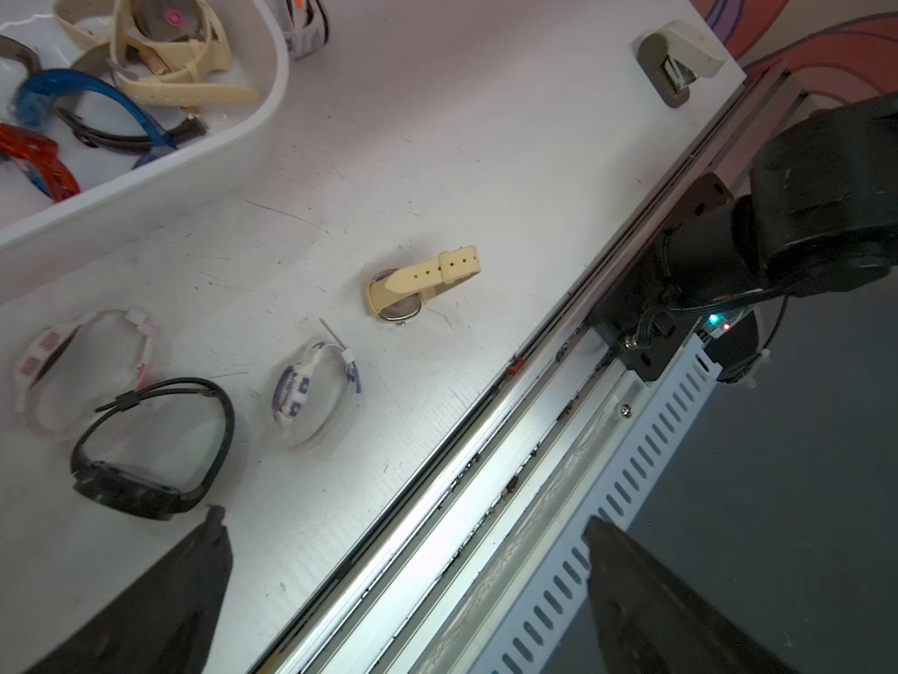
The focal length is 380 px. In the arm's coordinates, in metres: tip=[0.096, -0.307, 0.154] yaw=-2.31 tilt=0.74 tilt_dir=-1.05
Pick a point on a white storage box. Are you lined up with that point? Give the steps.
White storage box: at (39, 240)
Spot straight below the gripper: (341, 474)
Offset right in the picture ≈ -0.140 m
Offset up in the picture ≈ 0.102 m
Picture right, in the arm's axes = (cos(yaw), sin(yaw)) = (cos(-2.31), sin(-2.31)) = (-0.674, -0.739)
Picture up, in the arm's axes = (-sin(yaw), cos(yaw)) = (0.739, -0.674)
Move = offset right * picture right + offset up * picture up = -0.140 * (-0.674, -0.739) + 0.102 * (0.739, -0.674) = (0.170, 0.035) m
Target = tip + move = (0.096, -0.307) + (0.170, 0.035) = (0.266, -0.272) m
Length of the move = sqrt(0.170^2 + 0.035^2) = 0.174 m
Lined up (within 0.02 m)? 0.174 >= 0.02, so no
